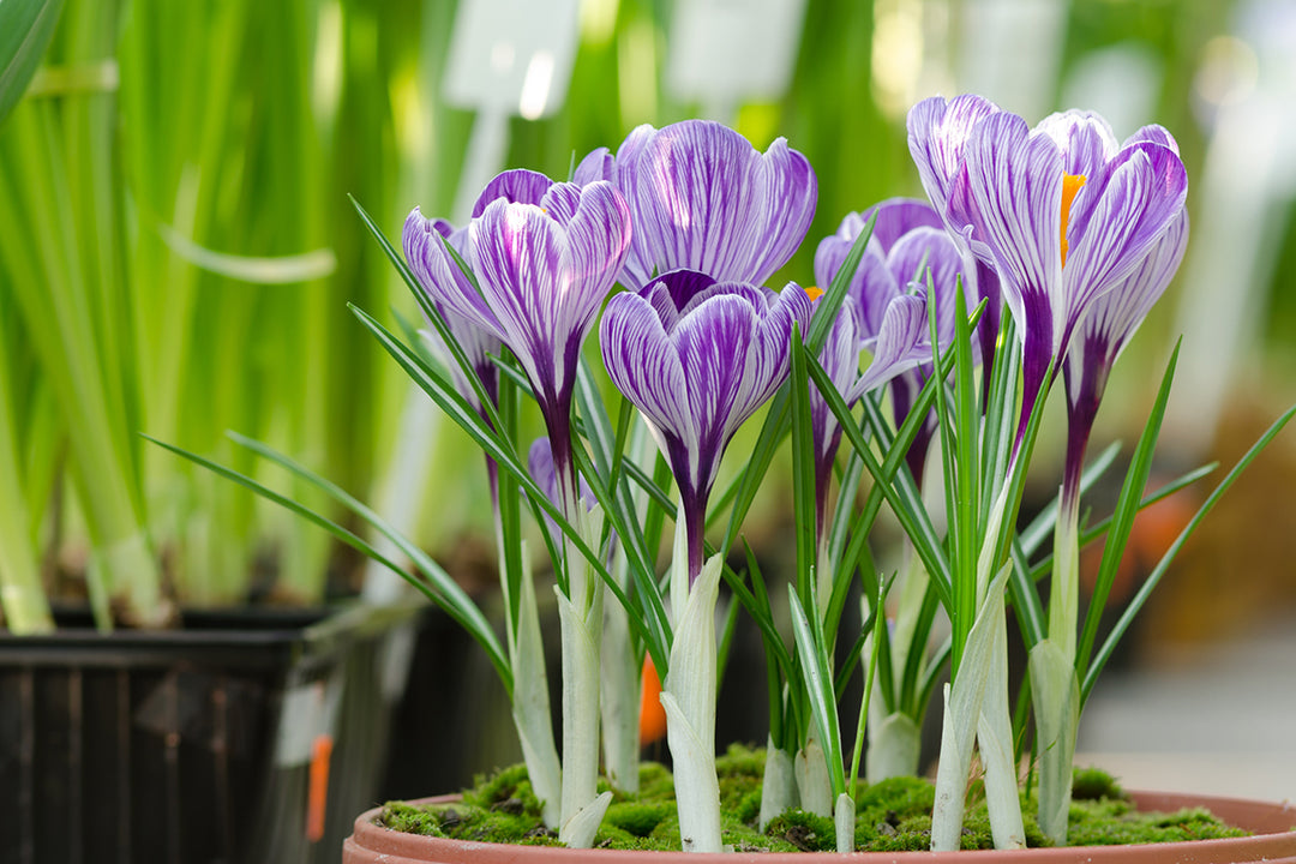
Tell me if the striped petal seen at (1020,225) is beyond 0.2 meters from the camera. Yes.
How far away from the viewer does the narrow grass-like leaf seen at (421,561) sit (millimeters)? The camera is separated from the narrow grass-like leaf seen at (421,561) by 401 millimeters.
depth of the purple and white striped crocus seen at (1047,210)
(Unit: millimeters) The range from the camera to the purple and white striped crocus seen at (1047,210) is 327 millimeters.
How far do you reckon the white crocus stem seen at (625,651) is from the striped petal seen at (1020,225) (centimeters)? The straight-line distance between the white crocus stem seen at (625,651) and the striped petal seen at (1020,225) is 11.8 centimeters.
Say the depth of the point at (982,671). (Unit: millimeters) Seen from the camera, the point at (982,671) lies at a depth of 334 millimeters.
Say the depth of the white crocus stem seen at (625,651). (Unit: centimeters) The depth of the white crocus stem seen at (625,651) is 38.9 centimeters.
